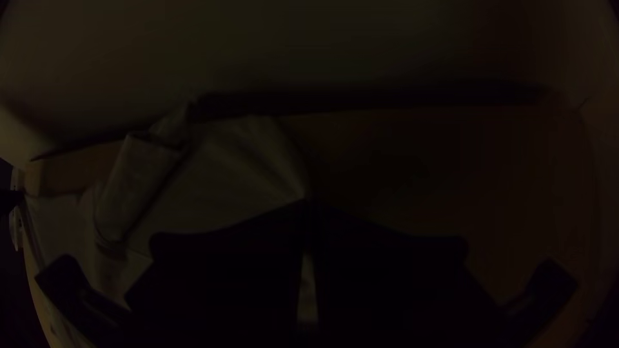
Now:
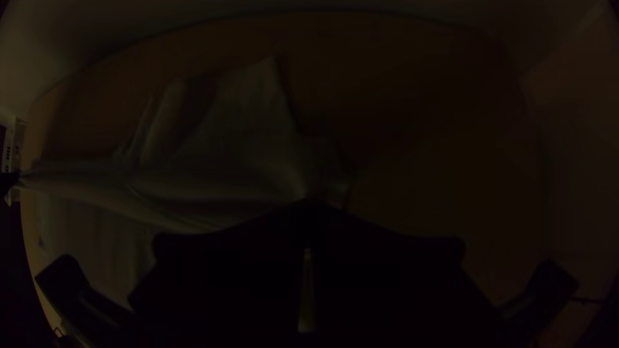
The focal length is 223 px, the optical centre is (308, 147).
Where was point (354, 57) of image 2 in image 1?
[461, 210]
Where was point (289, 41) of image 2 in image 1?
[350, 187]
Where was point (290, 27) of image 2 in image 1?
[347, 149]
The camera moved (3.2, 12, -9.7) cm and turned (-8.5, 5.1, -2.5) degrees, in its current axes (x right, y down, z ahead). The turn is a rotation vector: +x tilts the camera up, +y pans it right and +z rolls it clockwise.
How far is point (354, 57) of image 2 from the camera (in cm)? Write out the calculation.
Same point in image 1: (461, 210)
Lens distortion: too large to triangulate
Depth by eye ≈ 21.5 cm
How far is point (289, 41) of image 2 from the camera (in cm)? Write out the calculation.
Same point in image 1: (350, 187)
Lens distortion: too large to triangulate
Depth by eye ≈ 22.1 cm
